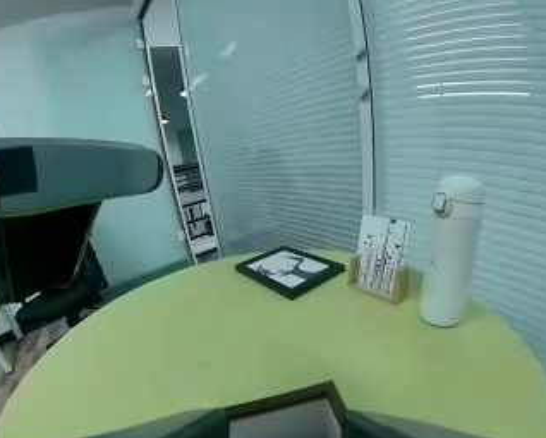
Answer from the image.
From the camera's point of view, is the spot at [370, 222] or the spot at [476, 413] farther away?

The spot at [370, 222].

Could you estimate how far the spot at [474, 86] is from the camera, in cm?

38.9 cm.

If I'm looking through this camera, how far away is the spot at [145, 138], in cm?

193.4 cm.

